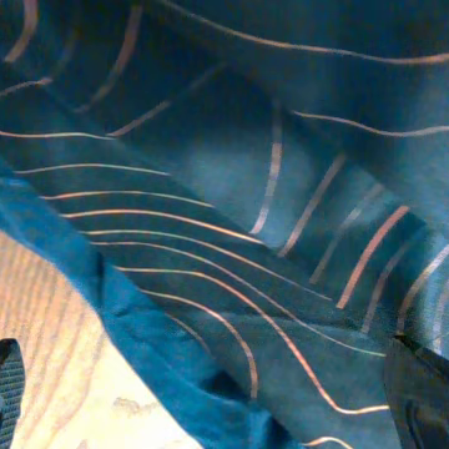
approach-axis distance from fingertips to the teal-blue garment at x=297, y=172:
2.2 cm
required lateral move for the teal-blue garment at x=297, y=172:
Right
